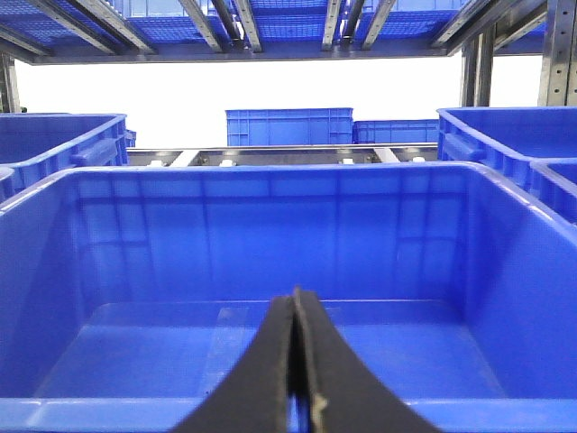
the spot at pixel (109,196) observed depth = 46.5 centimeters.
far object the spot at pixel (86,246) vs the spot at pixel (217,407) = The spot at pixel (86,246).
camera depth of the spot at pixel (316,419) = 6.4 centimeters.
